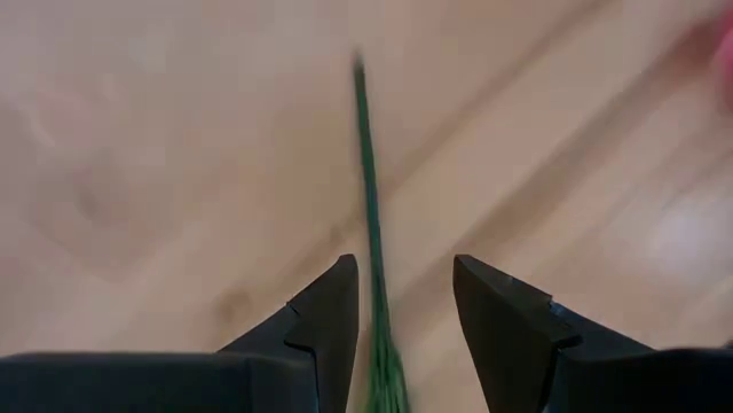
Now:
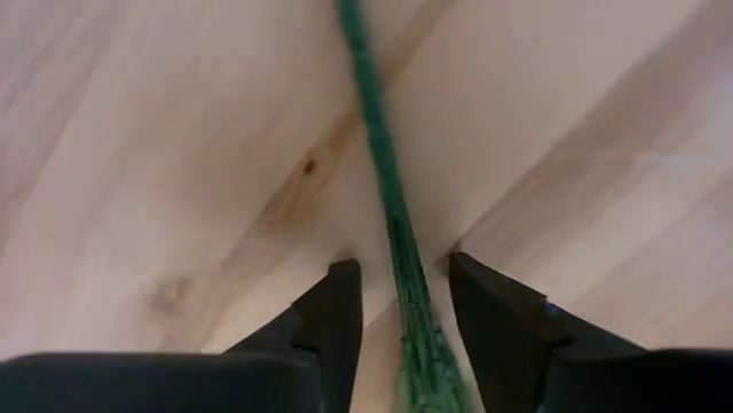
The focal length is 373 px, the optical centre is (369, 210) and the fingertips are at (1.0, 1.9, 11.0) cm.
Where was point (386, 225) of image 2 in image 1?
[371, 267]
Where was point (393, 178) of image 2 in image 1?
[377, 242]
